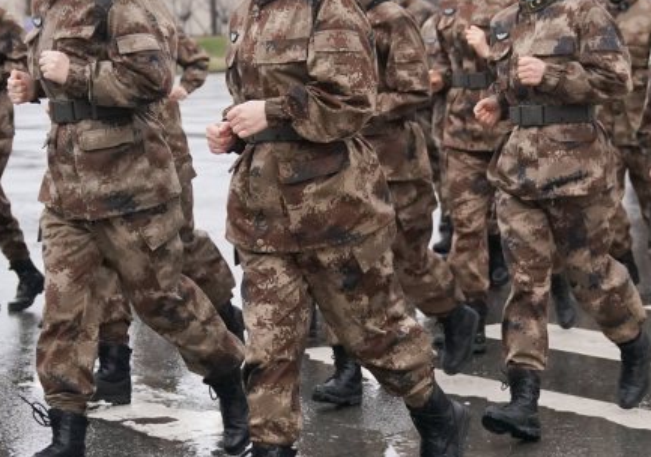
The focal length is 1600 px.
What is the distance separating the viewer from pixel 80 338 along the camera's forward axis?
606 centimetres

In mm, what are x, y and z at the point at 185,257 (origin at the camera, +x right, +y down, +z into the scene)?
(-693, 145, 7912)

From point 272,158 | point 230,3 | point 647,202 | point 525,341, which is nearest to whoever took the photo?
point 272,158

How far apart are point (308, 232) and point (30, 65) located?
1.49 metres

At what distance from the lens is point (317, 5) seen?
5387 millimetres

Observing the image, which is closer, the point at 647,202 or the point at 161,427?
the point at 161,427

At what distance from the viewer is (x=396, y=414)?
7101 mm

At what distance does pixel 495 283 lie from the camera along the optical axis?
1053 cm

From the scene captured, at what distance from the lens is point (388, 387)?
5.71 metres

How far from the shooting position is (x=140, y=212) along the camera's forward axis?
6.13m

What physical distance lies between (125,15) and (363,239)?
135 cm

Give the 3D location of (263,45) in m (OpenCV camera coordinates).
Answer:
(-0.21, -0.62, 5.45)

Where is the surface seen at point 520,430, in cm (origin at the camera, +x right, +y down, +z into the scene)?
(79, 82, 649)

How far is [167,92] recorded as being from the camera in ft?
20.1

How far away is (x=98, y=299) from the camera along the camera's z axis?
20.4 ft

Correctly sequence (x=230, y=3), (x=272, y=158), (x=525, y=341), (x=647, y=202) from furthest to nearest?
(x=230, y=3), (x=647, y=202), (x=525, y=341), (x=272, y=158)

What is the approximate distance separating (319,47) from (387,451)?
6.25ft

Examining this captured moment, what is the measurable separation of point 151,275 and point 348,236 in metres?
1.07

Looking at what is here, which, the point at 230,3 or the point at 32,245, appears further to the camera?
the point at 230,3

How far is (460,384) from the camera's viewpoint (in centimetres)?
777

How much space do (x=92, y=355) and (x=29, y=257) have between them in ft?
13.2

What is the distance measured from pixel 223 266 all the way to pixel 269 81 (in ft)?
8.92
